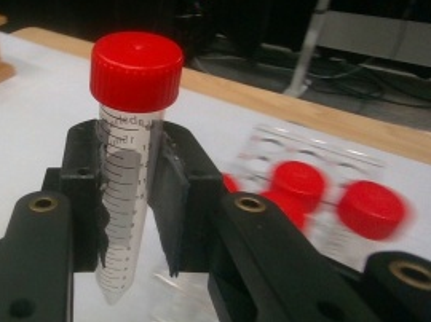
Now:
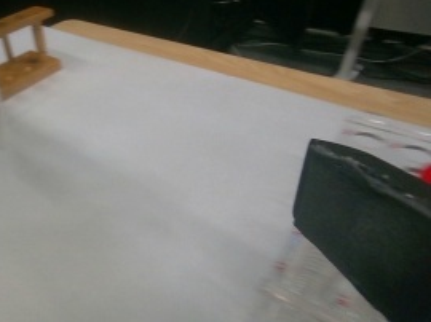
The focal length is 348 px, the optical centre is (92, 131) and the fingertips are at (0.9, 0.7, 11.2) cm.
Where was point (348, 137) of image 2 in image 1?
[255, 143]
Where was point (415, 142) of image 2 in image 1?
[307, 147]
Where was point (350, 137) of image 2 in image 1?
[256, 143]
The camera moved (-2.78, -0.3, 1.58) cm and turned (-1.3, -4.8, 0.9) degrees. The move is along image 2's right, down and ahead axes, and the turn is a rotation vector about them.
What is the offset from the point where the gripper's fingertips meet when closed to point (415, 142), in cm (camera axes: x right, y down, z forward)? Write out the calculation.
Match in image 1: (307, 147)
Lens distortion: small
Without the rotation = (307, 147) rotated by (1.3, 4.8, -0.9) degrees = (350, 136)
Shift in x = 350 - 415 = -65 px
Pixels from centre = 350 - 92 = 258 px
Depth = (focal length * move right - pixels from centre * move ahead) / shift = (348 * (-2.78) - 258 * 1.58) / (-65) = (-967.44 - 407.64) / (-65) = -1375.08 / (-65) = 21.2 cm
Right of the camera ~ 19.9 cm
Down from the camera ~ 0.7 cm
Offset = (right, down, depth) - fingertips = (19.9, 0.7, 21.2) - (0.9, 0.7, 11.2) = (19.0, 0.0, 10.0) cm
Between the fingers? no
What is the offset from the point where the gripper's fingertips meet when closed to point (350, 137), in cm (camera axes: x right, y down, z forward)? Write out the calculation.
Match in image 1: (256, 143)
Lens distortion: small
Without the rotation = (256, 143) rotated by (1.3, 4.8, -0.9) degrees = (293, 133)
Shift in x = 293 - 350 = -57 px
Pixels from centre = 293 - 92 = 201 px
Depth = (focal length * move right - pixels from centre * move ahead) / shift = (348 * (-2.78) - 201 * 1.58) / (-57) = (-967.44 - 317.58) / (-57) = -1285.02 / (-57) = 22.5 cm
Right of the camera ~ 16.9 cm
Down from the camera ~ 0.4 cm
Offset = (right, down, depth) - fingertips = (16.9, 0.4, 22.5) - (0.9, 0.7, 11.2) = (16.0, -0.3, 11.3) cm
Between the fingers? no
